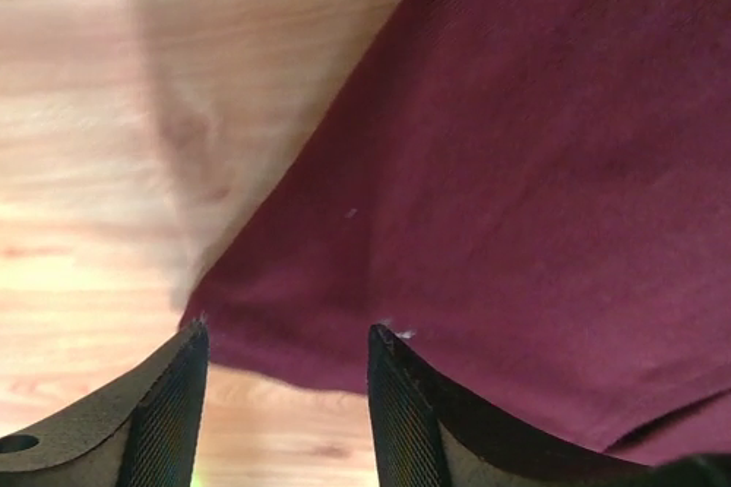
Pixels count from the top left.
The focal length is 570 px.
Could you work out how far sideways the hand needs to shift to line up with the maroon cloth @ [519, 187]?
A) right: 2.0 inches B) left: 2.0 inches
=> A) right: 2.0 inches
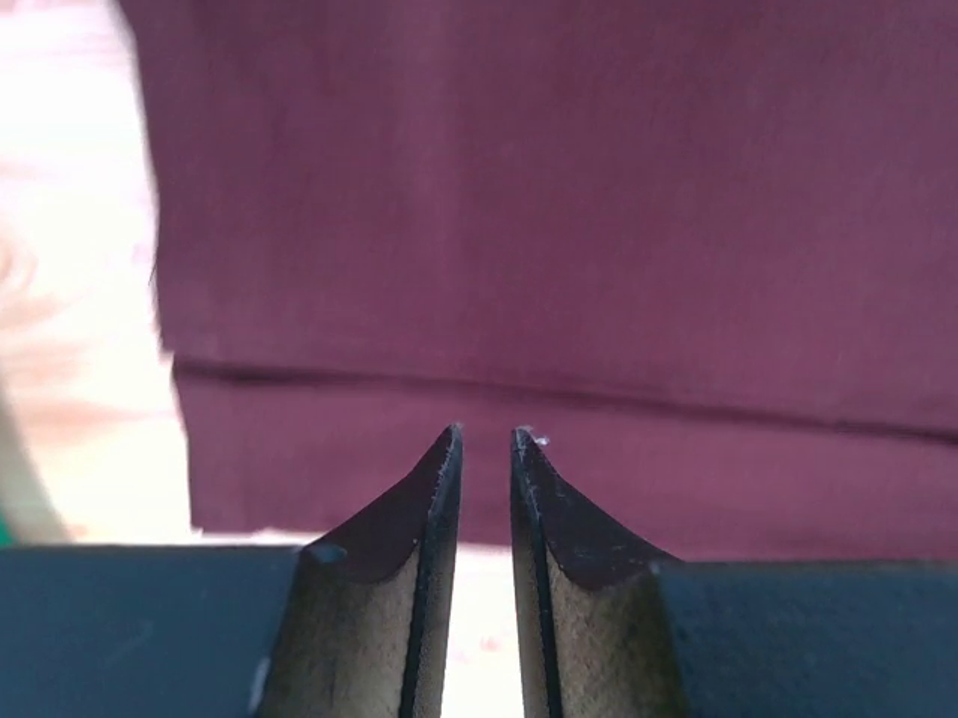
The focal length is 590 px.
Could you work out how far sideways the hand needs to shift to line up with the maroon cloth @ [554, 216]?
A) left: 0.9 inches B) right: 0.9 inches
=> B) right: 0.9 inches
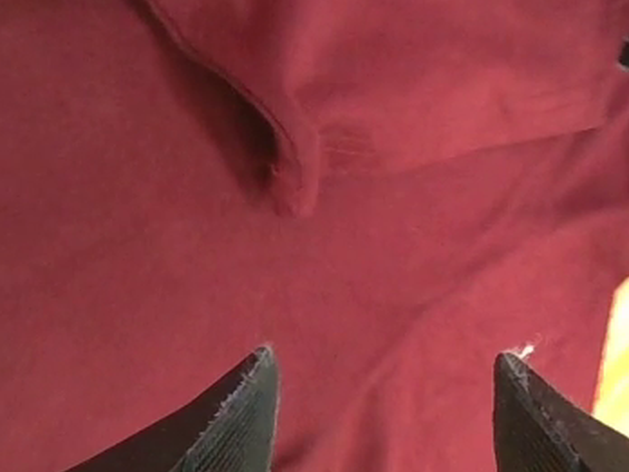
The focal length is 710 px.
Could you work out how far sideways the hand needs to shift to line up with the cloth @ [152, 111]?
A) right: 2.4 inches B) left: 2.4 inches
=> B) left: 2.4 inches
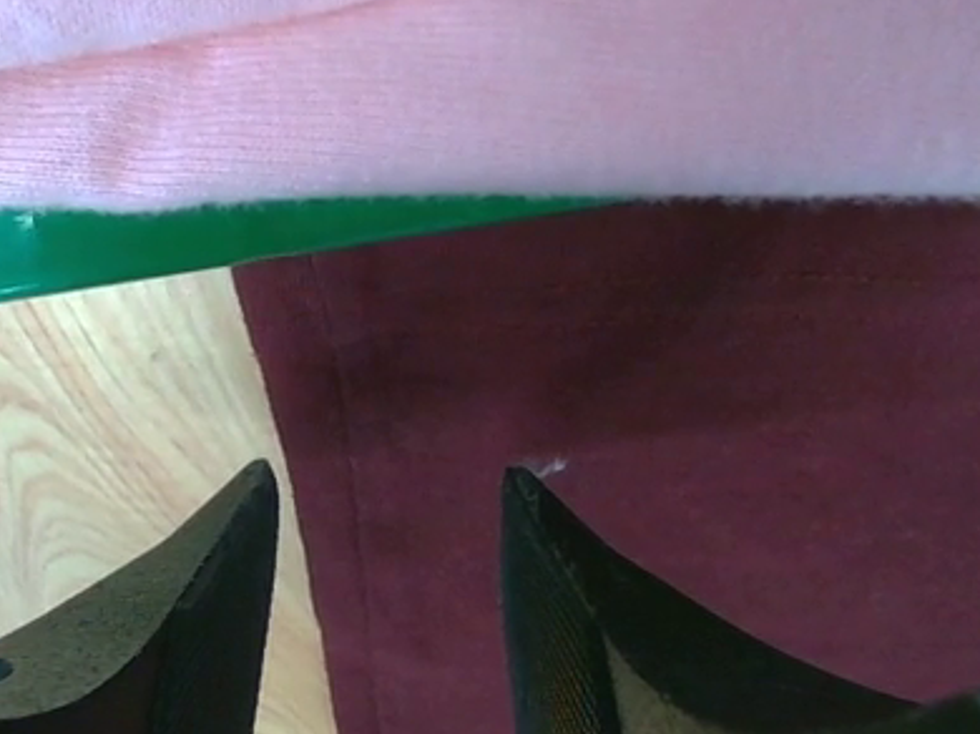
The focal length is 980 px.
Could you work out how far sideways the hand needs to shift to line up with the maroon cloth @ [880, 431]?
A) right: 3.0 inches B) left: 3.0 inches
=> A) right: 3.0 inches
